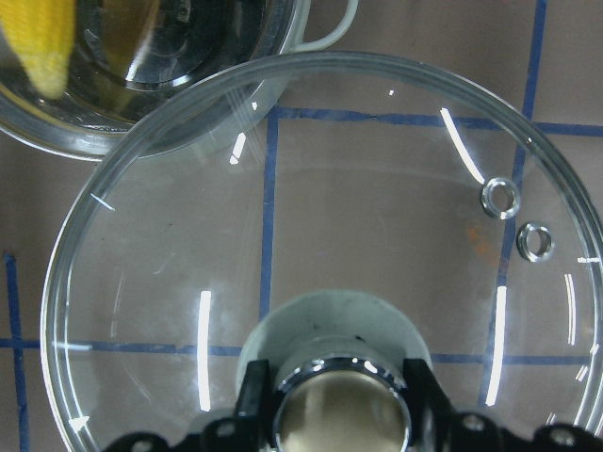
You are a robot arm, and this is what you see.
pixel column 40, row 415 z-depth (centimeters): 45.1
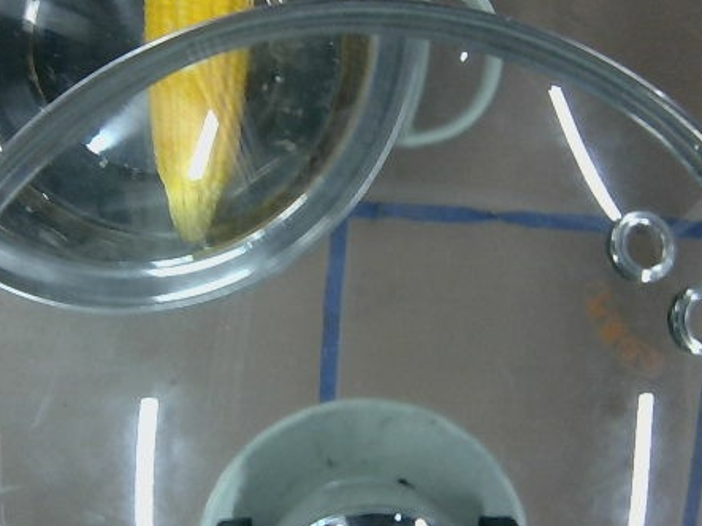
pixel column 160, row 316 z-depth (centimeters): 43.3
